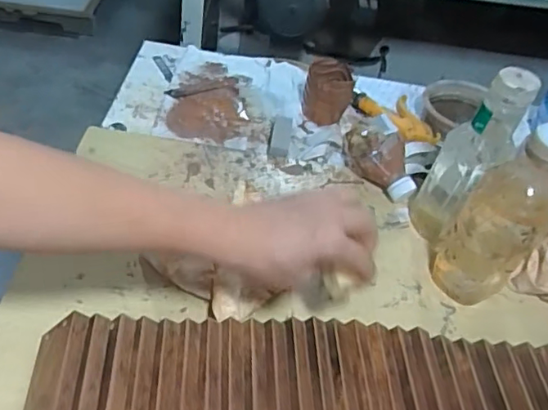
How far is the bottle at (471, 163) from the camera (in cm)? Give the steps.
Opposite edges: (536, 75), (411, 225)
True size ≈ 20.9 cm
Apparent size = √((536 - 411)² + (225 - 75)²) = 195 px
Focal length ≈ 560 px
Depth = focal length · true size / apparent size = 560 · 20.9 / 195 = 60.0 cm
